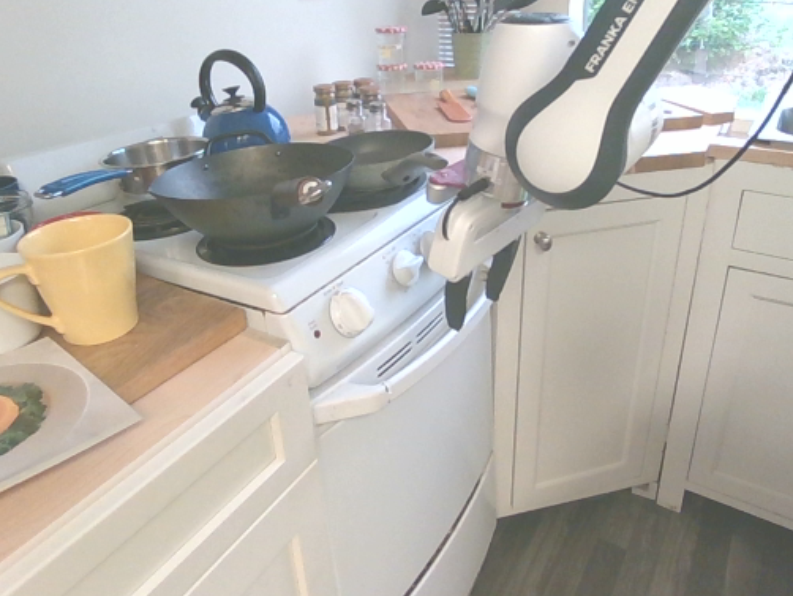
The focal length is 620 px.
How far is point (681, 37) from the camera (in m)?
0.444
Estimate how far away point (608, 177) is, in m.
0.490
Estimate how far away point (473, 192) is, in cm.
62.3
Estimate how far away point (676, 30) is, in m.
0.435
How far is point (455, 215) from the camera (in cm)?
61.4
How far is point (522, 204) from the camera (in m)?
0.667
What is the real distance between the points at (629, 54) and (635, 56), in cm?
0.5
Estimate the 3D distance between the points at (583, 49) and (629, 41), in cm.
3.3
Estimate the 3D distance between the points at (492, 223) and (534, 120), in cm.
18.5
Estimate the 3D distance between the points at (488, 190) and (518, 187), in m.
0.030
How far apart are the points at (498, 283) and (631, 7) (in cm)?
40.8
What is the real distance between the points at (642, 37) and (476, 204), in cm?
23.7
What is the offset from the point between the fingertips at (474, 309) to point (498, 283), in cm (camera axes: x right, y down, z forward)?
3.1, -3.0, 1.4
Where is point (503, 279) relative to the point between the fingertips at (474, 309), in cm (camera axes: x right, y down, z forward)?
3.6, -3.6, 0.7
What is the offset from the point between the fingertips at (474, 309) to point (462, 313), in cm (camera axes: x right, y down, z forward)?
-2.1, -0.2, -5.5
